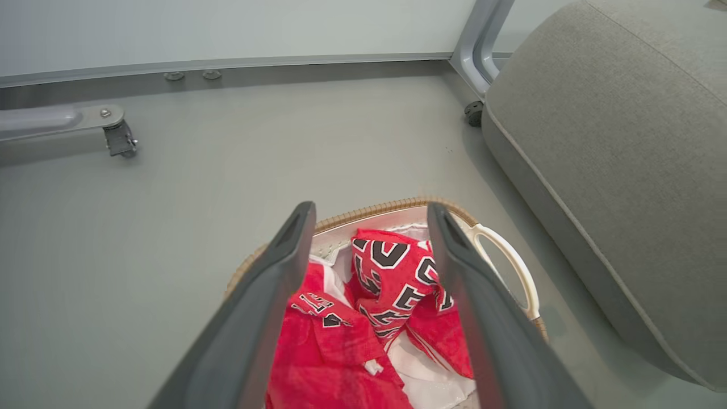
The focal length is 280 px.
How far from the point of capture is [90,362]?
0.334 m

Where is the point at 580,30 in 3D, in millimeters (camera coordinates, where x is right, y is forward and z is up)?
(312, 382, 270)

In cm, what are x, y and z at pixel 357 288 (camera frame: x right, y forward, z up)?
(-0.9, 31.9, -8.4)

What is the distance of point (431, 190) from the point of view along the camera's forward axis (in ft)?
1.881

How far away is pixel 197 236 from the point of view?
1.460 ft

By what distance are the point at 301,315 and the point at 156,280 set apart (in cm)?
27.1

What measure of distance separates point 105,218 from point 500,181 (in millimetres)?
755

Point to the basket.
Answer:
(511, 267)

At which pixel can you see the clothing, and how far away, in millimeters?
[392,272], 268 millimeters

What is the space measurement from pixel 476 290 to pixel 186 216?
1.665ft

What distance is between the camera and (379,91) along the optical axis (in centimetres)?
70.7

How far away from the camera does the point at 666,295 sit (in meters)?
0.330

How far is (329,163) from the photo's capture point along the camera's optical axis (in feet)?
1.850

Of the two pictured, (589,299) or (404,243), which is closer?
(404,243)

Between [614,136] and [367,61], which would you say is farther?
[367,61]

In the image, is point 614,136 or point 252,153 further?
point 252,153

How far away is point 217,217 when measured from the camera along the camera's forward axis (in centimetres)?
46.8

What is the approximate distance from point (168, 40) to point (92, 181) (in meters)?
0.290

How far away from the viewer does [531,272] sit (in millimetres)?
519
